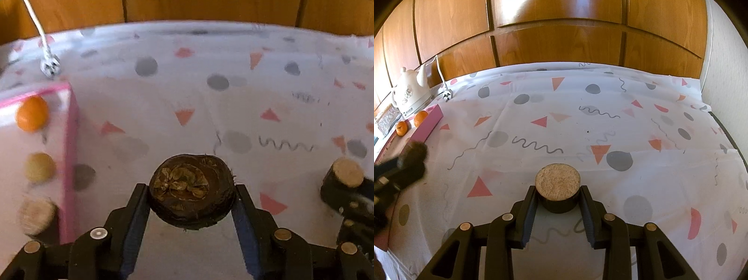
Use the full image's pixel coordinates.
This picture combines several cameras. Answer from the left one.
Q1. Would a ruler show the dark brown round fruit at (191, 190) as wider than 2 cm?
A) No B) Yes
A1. B

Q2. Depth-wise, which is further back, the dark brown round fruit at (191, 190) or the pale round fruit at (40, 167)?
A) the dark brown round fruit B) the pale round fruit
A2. B

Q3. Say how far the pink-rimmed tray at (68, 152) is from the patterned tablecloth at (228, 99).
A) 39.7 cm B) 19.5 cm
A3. B

